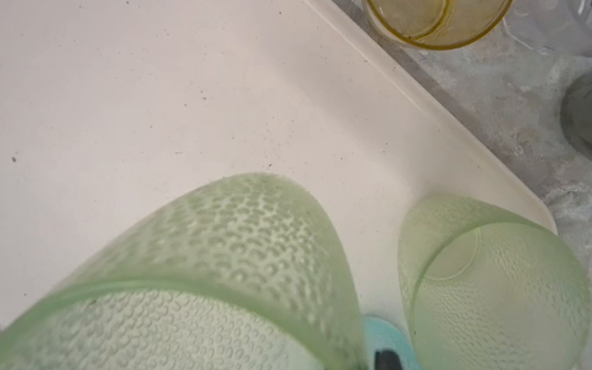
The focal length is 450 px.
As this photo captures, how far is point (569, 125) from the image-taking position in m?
0.249

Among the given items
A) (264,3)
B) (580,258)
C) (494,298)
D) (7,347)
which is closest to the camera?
(7,347)

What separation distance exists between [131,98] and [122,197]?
5.5cm

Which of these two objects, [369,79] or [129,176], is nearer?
[369,79]

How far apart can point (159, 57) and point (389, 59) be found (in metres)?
0.134

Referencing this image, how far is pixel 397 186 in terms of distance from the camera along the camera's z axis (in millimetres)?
274

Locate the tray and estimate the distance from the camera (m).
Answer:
[69,2], 0.265 m

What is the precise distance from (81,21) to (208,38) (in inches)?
2.77

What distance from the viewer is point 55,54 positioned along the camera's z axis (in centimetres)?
27.2

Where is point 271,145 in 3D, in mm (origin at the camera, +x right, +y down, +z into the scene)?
(-13, -24, 274)

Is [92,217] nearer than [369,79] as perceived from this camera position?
No

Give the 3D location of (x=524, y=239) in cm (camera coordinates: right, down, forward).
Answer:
(9.4, 2.1, 17.5)

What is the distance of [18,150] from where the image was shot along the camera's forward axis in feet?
0.930

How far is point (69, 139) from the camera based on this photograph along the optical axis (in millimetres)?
280

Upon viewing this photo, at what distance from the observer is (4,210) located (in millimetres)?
291

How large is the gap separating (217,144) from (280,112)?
41 mm

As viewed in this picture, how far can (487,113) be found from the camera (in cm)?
26.4

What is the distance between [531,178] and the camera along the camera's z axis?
0.271 meters
